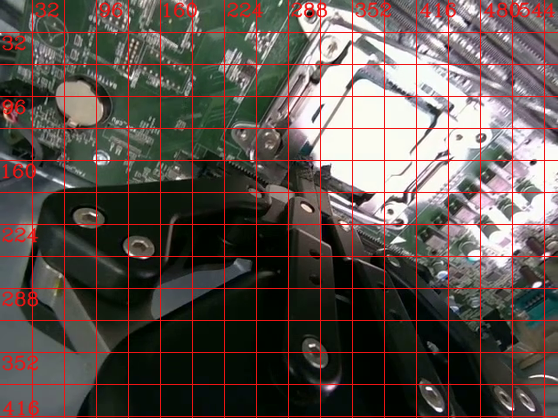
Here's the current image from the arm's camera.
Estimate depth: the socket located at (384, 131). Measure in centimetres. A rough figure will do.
15

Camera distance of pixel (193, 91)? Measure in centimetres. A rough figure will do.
15

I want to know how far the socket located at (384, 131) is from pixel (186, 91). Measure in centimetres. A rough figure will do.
9

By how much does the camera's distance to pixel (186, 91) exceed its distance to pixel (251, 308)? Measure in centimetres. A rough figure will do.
7

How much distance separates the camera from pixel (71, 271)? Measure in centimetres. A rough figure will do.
7

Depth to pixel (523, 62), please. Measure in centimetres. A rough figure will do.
14

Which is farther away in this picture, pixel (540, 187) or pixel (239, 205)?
pixel (540, 187)

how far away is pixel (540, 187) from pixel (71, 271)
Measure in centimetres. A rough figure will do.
20

